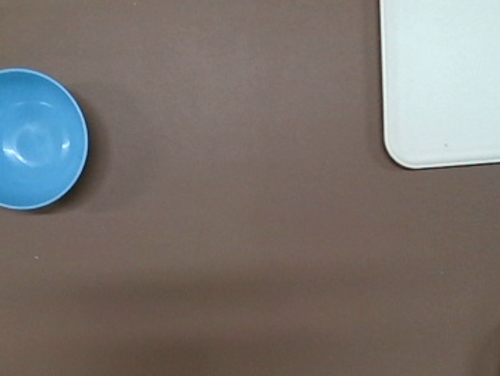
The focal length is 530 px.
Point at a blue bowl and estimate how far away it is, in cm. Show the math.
Pixel: (19, 139)
Endpoints: (19, 69), (19, 210)
Apparent span = 210 − 69 = 141 px
Real span ≈ 13.8 cm
Depth = focal length × real span / apparent span = 530 × 13.8 / 141 = 51.9 cm
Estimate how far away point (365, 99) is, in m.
0.549
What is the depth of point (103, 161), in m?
0.564
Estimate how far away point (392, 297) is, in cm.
57.6
